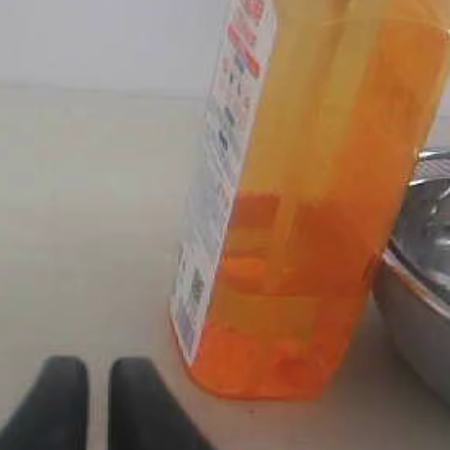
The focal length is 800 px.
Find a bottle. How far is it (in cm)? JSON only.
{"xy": [344, 27], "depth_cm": 29.2}
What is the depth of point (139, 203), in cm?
52.9
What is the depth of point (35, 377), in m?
0.382
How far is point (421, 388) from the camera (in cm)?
40.6
